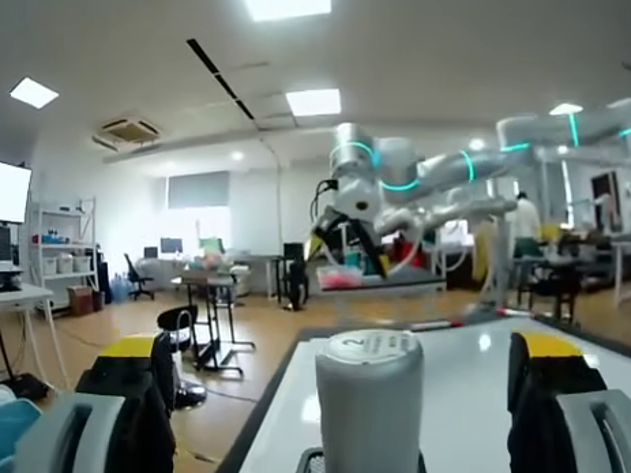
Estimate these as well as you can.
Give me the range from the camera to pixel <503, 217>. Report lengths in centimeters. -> Approximately 197.4 centimeters
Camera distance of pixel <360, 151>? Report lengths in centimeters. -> Approximately 61.0 centimeters
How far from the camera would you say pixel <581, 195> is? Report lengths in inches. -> Approximately 130.2 inches
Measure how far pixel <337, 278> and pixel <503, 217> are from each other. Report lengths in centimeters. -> Approximately 149.1 centimeters
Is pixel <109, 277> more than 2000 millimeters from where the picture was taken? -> Yep
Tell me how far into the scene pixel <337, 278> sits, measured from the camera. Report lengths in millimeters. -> Approximately 1582 millimeters
